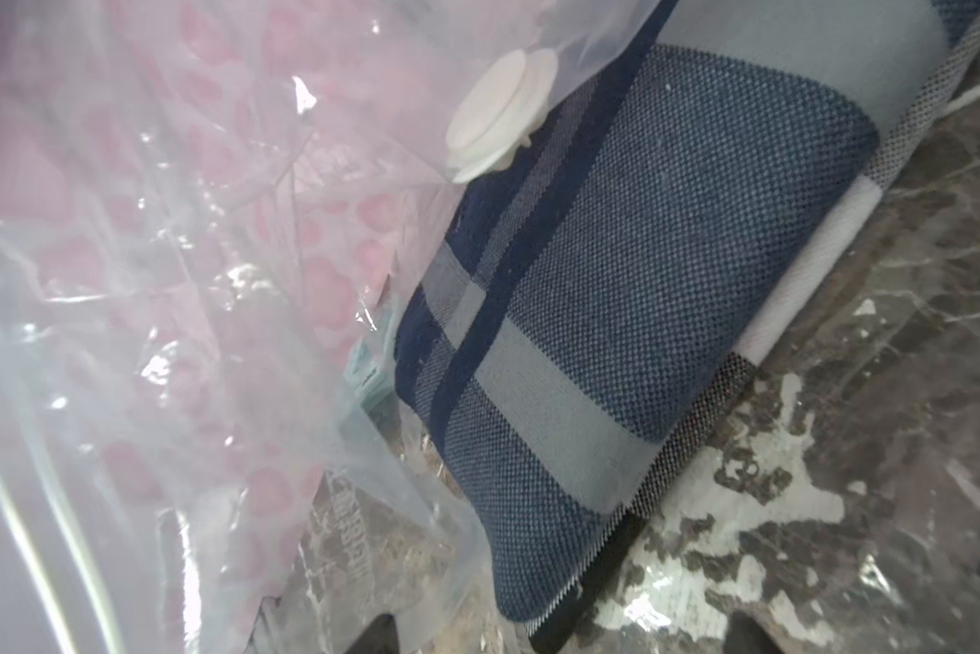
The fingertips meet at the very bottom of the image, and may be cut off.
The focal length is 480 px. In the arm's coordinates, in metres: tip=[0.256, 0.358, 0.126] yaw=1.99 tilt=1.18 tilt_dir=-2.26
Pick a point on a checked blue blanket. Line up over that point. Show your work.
Checked blue blanket: pixel (616, 255)
Spot straight below the gripper: (800, 652)
Gap right in the image ≈ -0.006 m
Gap up in the image ≈ 0.120 m
Image right, in the arm's axes = (cos(yaw), sin(yaw)) = (cos(1.99), sin(1.99)) = (-0.407, 0.913)
Image up, in the arm's axes = (-sin(yaw), cos(yaw)) = (-0.913, -0.407)
Move = gap right * image right + gap up * image up = -0.006 * (-0.407, 0.913) + 0.120 * (-0.913, -0.407) = (-0.107, -0.054) m
New position = tip + move = (0.256, 0.358) + (-0.107, -0.054) = (0.149, 0.304) m
Distance to move = sqrt((-0.107)^2 + (-0.054)^2) = 0.120 m
Lined up before moving (within 0.02 m)? 0.120 >= 0.02, so no
